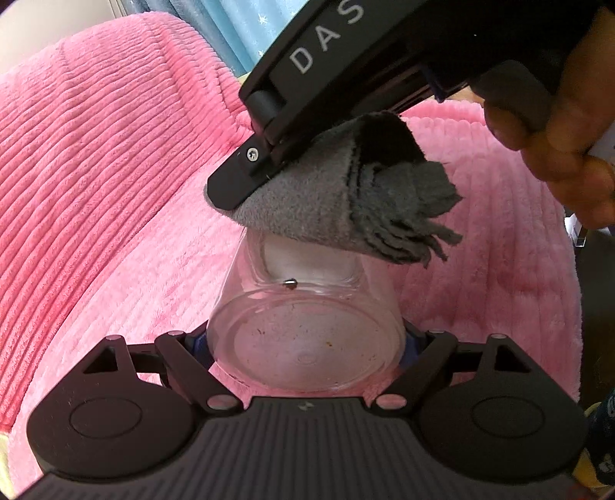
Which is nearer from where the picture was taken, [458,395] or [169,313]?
[458,395]

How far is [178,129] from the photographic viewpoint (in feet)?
1.64

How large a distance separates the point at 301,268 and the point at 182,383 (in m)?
0.06

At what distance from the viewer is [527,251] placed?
14.9 centimetres

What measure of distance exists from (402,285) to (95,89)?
0.54m

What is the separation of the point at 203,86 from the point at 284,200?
564 mm

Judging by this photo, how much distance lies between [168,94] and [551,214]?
2.069ft

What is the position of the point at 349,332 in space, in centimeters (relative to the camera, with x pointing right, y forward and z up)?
(1.5, 10.0, -2.9)

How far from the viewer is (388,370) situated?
106 mm

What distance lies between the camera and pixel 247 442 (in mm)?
48

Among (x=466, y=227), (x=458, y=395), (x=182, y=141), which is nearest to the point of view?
(x=458, y=395)

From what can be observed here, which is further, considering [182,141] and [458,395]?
[182,141]

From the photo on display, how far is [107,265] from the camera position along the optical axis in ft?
1.23

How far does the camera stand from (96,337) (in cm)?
26.0

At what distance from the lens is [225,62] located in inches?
23.07

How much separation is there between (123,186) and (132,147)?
0.07 meters

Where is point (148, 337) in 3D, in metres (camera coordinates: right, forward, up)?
(-0.147, 0.230, -0.079)

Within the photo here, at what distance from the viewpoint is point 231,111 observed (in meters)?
0.56

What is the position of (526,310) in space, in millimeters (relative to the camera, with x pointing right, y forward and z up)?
(123, 125, -33)

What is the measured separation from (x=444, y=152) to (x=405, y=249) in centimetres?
23.6

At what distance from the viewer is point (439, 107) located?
0.34 meters

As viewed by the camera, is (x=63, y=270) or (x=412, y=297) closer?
(x=412, y=297)

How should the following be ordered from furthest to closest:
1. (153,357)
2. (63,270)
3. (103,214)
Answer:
(103,214), (63,270), (153,357)
